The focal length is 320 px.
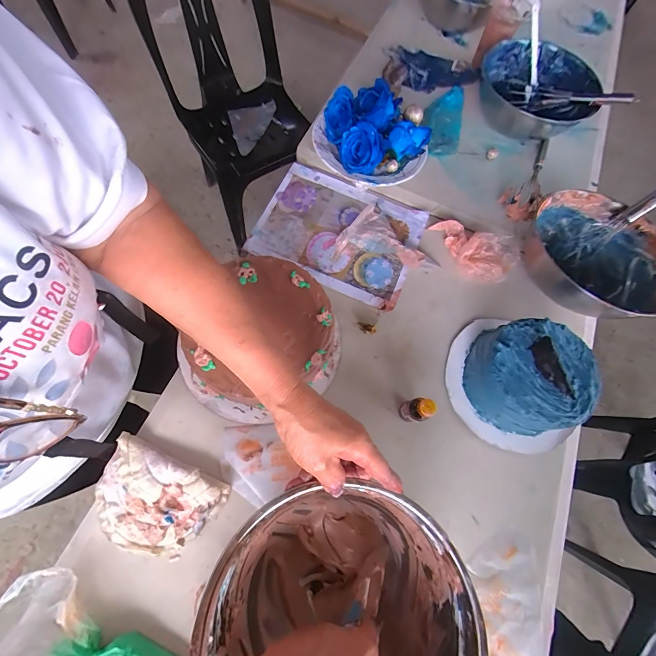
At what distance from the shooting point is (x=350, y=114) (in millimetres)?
594

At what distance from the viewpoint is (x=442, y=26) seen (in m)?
0.798

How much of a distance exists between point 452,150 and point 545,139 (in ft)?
0.635

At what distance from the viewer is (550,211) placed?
570mm

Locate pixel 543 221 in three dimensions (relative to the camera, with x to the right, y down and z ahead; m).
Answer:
(0.388, -0.192, 0.584)

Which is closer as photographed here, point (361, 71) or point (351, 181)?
point (351, 181)

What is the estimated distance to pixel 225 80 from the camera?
1.096 meters

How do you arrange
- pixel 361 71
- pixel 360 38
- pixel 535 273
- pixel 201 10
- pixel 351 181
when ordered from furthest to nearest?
pixel 360 38 → pixel 201 10 → pixel 361 71 → pixel 351 181 → pixel 535 273

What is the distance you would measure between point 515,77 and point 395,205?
0.458 metres

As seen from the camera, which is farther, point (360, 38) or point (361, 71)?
point (360, 38)

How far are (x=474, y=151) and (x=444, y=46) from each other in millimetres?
384

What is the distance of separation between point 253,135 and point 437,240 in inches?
37.76

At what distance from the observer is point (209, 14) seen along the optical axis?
0.938 metres

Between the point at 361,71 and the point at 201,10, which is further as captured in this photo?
the point at 201,10

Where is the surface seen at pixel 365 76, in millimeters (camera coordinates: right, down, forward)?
(94, -636, 820)

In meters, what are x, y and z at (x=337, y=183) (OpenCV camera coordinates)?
(0.019, -0.275, 0.619)

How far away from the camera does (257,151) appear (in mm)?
1245

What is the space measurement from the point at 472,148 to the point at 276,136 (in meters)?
0.742

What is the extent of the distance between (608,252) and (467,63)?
549mm

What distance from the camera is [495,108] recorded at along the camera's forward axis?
26.27 inches

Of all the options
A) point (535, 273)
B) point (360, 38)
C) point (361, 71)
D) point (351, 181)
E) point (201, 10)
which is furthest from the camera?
point (360, 38)

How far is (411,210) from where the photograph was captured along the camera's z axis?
2.002ft

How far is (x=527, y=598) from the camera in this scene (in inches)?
21.70
